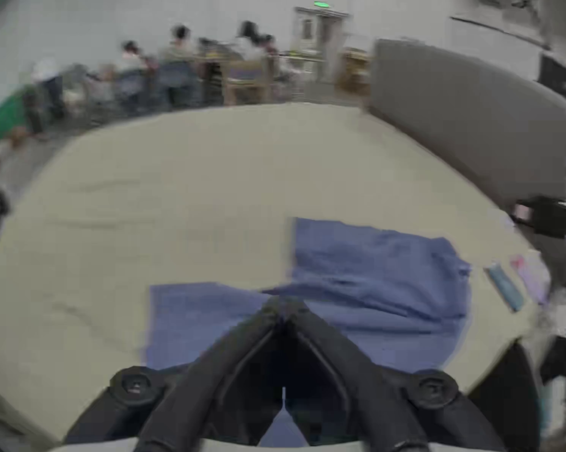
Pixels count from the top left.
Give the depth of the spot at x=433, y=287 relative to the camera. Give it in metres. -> 0.345 metres, roughly.
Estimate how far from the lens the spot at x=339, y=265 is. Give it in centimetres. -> About 38.8 centimetres.
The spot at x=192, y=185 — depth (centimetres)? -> The spot at x=192, y=185 sits about 55.3 centimetres away.
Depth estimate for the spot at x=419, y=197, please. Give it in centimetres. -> Looks like 56.8 centimetres.
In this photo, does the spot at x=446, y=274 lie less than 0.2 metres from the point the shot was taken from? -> No.
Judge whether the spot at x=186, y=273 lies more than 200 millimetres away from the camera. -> Yes.
